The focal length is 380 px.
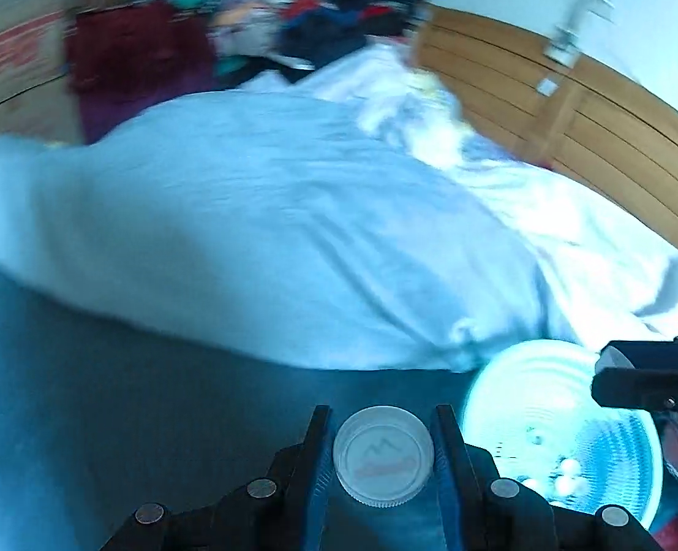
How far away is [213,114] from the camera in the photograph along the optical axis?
73.9 centimetres

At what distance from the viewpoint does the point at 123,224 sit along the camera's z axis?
498 millimetres

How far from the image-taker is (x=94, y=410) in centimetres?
35.7

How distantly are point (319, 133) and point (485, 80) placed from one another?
2.701 ft

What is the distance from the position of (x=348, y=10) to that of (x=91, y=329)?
1293 millimetres

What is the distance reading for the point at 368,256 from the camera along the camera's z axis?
527 millimetres

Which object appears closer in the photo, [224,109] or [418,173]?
[418,173]

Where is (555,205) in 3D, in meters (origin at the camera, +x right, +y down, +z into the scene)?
(0.523, -0.189, 0.808)

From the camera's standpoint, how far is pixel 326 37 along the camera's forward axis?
112.9 cm

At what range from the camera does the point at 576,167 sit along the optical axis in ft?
3.378

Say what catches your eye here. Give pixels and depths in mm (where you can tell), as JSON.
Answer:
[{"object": "white round basin", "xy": [593, 460]}, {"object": "wooden headboard", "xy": [623, 117], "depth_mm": 860}, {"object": "pale blue duvet", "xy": [256, 227], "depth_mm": 536}, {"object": "white bottle cap", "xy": [383, 455], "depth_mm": 102}]

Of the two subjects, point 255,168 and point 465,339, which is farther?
point 255,168

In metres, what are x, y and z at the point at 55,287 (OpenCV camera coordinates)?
(-0.424, 0.002, 0.444)

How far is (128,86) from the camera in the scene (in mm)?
1001

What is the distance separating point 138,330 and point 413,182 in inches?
18.95

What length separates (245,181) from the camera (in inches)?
23.95

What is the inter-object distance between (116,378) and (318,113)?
25.90 inches

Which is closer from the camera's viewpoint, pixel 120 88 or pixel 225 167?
pixel 225 167
